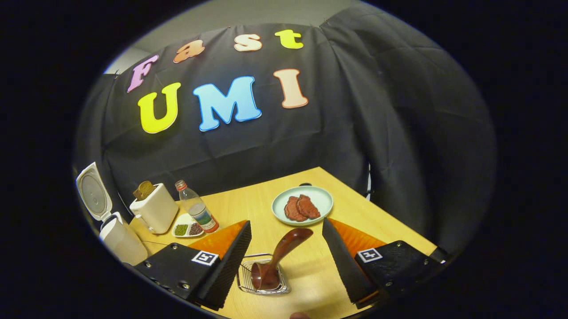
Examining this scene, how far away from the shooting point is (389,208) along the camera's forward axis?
0.587 m

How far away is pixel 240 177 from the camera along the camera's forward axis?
0.727m

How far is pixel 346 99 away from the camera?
687 mm

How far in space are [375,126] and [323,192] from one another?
48.2 centimetres

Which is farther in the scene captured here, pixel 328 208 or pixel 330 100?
pixel 330 100

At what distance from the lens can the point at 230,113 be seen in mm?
639

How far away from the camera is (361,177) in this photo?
30.05 inches

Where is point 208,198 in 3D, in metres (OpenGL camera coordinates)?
(-0.359, -0.200, -0.586)

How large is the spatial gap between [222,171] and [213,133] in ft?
0.764

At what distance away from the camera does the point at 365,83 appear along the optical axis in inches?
22.01

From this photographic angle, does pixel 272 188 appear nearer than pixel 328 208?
No

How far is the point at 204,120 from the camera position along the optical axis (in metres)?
0.617

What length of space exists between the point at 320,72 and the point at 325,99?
0.207m

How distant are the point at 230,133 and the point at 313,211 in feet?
1.811

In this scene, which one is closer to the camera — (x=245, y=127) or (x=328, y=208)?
(x=328, y=208)

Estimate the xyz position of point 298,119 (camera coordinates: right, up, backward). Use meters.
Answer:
(0.071, 0.247, -0.717)

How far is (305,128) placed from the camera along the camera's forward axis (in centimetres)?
73.3

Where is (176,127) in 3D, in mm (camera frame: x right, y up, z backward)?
(-578, 208, -582)

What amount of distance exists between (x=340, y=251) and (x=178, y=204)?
2.535 ft

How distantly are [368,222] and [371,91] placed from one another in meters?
0.686

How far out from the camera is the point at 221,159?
68.3 cm
